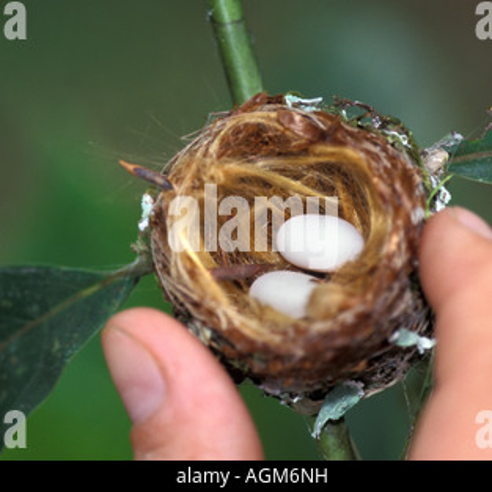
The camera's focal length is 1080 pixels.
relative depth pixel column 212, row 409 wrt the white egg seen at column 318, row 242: -1.1in
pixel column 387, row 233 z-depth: 5.9in
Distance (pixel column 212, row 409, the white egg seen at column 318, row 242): 1.5in
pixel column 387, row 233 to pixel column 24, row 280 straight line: 2.0in
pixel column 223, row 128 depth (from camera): 6.4in
